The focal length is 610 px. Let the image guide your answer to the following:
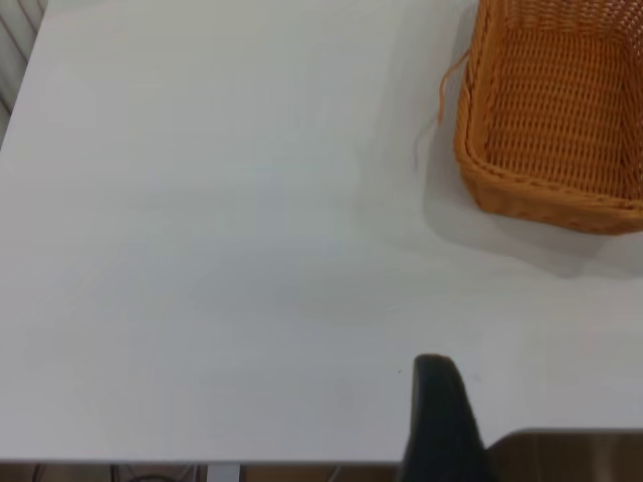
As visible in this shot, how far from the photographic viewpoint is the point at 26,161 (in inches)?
22.54

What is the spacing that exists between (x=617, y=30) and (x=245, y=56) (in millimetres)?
390

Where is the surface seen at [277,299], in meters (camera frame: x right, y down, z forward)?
(-0.042, 0.043, 0.514)

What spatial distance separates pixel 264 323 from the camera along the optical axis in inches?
19.82

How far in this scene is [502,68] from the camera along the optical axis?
632 millimetres

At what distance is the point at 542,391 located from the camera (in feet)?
1.577

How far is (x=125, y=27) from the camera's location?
652 millimetres

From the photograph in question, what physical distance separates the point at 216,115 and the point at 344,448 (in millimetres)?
335

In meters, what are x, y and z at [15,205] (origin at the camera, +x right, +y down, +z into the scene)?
(-0.277, -0.038, 0.551)

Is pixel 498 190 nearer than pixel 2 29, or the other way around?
pixel 498 190

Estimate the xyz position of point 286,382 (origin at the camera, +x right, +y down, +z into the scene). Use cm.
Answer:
(-3.2, 10.5, 48.1)

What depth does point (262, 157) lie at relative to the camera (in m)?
0.581

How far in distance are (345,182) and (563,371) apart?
0.246 meters

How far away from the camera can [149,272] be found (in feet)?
1.718

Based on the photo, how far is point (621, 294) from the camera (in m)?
0.522

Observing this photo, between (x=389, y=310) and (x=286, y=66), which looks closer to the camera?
(x=389, y=310)

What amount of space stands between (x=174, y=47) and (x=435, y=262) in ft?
1.153

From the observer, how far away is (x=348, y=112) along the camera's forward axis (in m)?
0.607

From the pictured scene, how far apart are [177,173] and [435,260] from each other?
0.249 m

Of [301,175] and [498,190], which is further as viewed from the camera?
[301,175]

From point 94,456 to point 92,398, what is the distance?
0.044 metres
